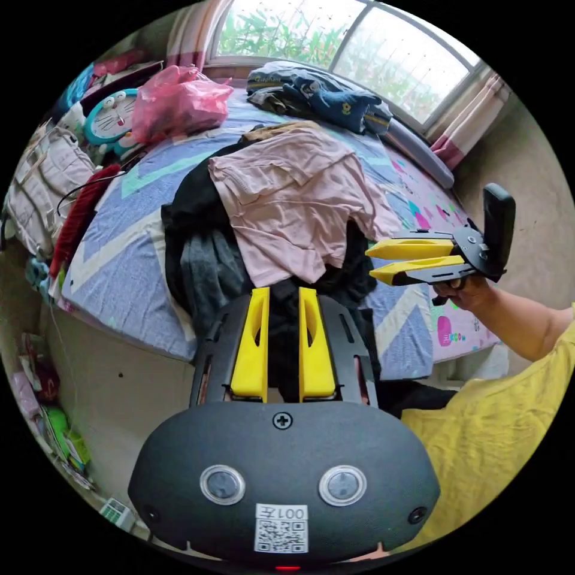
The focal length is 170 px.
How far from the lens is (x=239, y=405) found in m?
0.049

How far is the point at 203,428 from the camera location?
4.1 cm

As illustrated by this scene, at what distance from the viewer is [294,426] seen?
44mm

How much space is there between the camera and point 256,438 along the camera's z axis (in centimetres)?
4.0

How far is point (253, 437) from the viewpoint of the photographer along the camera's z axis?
4.1 centimetres

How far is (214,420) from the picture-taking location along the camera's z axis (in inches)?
1.72

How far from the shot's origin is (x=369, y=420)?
44 millimetres

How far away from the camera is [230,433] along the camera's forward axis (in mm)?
41

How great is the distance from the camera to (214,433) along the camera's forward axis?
0.040 metres

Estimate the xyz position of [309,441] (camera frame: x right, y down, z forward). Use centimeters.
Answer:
(0.6, 4.7, 4.0)
